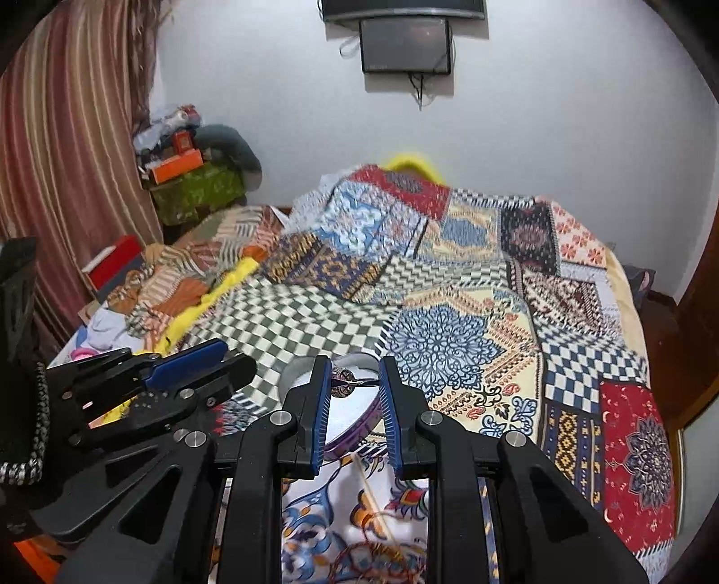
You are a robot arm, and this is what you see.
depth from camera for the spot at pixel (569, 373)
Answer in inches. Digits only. 8.3
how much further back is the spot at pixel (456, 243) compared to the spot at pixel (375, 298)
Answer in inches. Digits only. 5.9
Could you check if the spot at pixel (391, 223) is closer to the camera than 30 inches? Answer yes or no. yes
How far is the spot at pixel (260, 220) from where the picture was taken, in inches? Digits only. 38.0
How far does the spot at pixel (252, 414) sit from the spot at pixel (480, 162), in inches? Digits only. 53.8
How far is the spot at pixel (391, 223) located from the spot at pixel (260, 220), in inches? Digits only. 24.0
